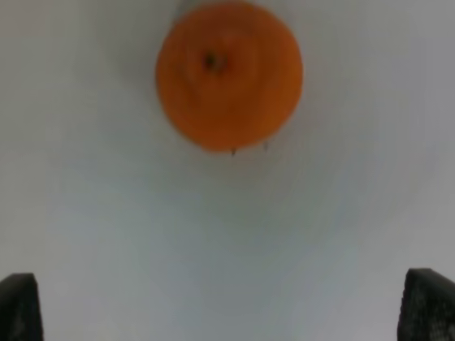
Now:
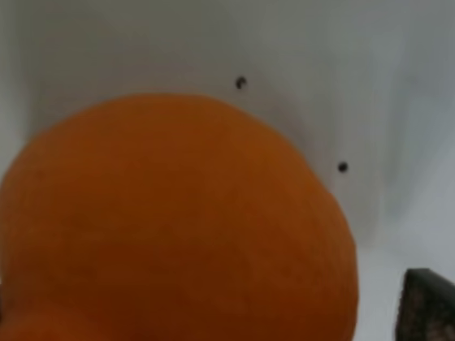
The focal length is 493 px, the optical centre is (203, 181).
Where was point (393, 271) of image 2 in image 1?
[322, 104]
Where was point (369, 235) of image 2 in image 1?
[308, 86]
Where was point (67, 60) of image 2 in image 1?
[169, 11]
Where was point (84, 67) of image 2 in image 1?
[176, 14]
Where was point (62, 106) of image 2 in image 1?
[166, 31]
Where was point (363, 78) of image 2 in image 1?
[298, 12]
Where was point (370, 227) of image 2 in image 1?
[308, 82]
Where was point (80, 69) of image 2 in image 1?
[175, 14]
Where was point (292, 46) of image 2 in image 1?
[266, 0]
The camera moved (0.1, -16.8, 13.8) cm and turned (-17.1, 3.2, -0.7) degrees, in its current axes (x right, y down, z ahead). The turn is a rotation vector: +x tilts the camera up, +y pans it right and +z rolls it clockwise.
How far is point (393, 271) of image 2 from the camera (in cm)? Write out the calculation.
Match in image 1: (322, 104)
Lens distortion: small
With the camera's turn undone = (322, 104) rotated by (17.1, -3.2, 0.7) degrees = (305, -56)
Shift in y = -56 − 271 = -327 px
Pixels from centre = -56 − 181 = -237 px
Depth = (focal length × move down − pixels from centre × move ahead) ÷ shift = (493 × (-16.8) − (-237) × 13.8) ÷ (-327) = (-8282.4 − (-3270.6)) ÷ (-327) = -5011.8 ÷ (-327) = 15.3 cm
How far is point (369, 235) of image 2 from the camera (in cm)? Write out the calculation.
Match in image 1: (308, 86)
Lens distortion: small
With the camera's turn undone = (308, 86) rotated by (17.1, -3.2, 0.7) degrees = (292, -78)
Shift in y = -78 − 235 = -313 px
Pixels from centre = -78 − 181 = -259 px
Depth = (focal length × move down − pixels from centre × move ahead) ÷ shift = (493 × (-16.8) − (-259) × 13.8) ÷ (-313) = (-8282.4 − (-3574.2)) ÷ (-313) = -4708.2 ÷ (-313) = 15.0 cm
